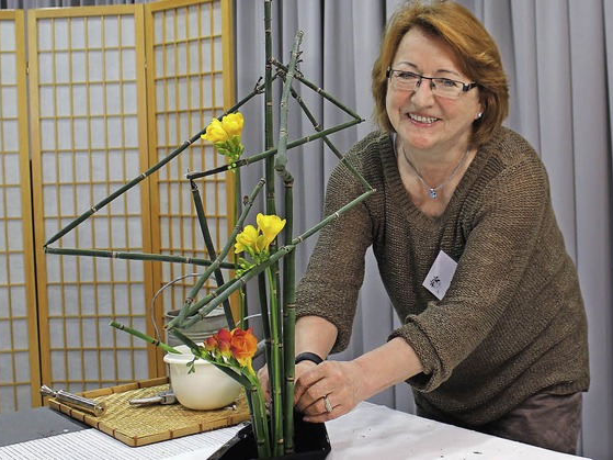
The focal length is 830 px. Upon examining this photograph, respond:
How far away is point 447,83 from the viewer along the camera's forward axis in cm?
152

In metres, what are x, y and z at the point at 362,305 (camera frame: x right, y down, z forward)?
(0.21, 0.28, 3.10)

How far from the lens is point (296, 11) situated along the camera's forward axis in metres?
3.42

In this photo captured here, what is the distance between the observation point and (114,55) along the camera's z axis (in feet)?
12.2

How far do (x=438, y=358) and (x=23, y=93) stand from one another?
9.65ft

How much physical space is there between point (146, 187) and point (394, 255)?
2.28 meters

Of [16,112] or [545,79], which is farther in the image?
[16,112]

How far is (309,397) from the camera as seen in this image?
1276 mm

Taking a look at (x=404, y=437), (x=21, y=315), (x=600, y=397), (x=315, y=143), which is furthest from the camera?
(x=21, y=315)

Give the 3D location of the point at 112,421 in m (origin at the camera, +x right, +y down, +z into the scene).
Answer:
(-0.37, 0.36, 1.58)

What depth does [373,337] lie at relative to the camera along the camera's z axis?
9.99 ft

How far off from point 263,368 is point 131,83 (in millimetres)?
2666

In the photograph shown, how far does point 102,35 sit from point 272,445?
2.90 m

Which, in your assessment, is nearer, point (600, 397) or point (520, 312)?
point (520, 312)

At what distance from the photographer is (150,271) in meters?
3.80

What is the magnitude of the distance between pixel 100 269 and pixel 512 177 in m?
2.76

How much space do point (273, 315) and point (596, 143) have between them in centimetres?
147

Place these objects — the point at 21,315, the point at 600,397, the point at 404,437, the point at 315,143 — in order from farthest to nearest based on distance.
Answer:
the point at 21,315 > the point at 315,143 > the point at 600,397 > the point at 404,437

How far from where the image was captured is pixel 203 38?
3.50m

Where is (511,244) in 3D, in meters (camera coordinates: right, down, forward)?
(0.36, 0.02, 1.44)

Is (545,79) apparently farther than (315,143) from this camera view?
No

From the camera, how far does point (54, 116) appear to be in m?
3.80

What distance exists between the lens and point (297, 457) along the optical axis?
1188 mm
